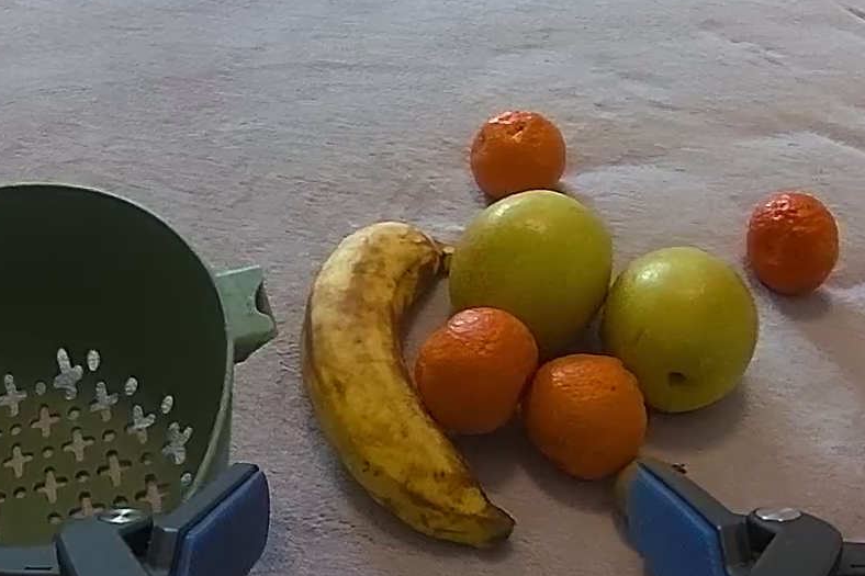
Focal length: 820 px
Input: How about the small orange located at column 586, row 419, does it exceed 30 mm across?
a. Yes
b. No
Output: a
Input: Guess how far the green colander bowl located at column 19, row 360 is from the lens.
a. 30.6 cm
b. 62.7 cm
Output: a
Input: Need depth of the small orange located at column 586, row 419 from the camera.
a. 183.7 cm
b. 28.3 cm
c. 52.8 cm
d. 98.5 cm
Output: b
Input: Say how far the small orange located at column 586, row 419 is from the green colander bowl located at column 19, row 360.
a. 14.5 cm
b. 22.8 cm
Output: b
